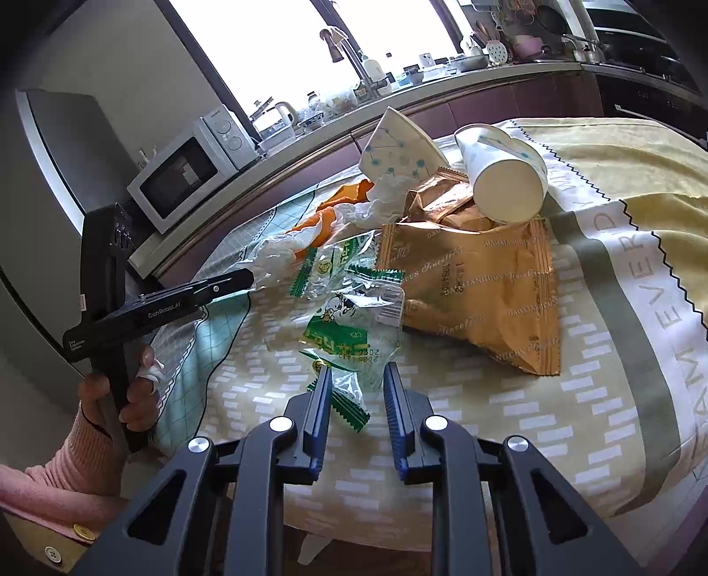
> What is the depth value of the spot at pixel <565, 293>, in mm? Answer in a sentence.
The distance from the camera to the spot at pixel <565, 293> is 116 mm.
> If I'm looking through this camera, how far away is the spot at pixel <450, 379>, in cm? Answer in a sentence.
In this image, the depth of the spot at pixel <450, 379> is roughly 12.2 cm.
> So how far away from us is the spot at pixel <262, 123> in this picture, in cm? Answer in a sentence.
From the viewpoint of this photo, the spot at pixel <262, 123> is 93.9 cm away.
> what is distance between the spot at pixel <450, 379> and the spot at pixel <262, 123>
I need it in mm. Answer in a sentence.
The distance separating the spot at pixel <450, 379> and the spot at pixel <262, 123> is roughly 1252 mm.
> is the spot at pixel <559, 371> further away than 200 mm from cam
Nope
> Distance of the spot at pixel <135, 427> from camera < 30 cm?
Yep
